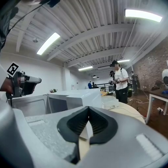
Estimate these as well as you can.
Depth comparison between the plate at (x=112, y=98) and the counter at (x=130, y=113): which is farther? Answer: plate
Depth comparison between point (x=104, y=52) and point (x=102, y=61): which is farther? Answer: point (x=102, y=61)
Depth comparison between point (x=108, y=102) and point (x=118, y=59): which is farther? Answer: point (x=118, y=59)
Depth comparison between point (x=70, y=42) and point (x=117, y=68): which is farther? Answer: point (x=70, y=42)
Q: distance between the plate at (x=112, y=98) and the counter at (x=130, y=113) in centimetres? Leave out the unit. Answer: 29
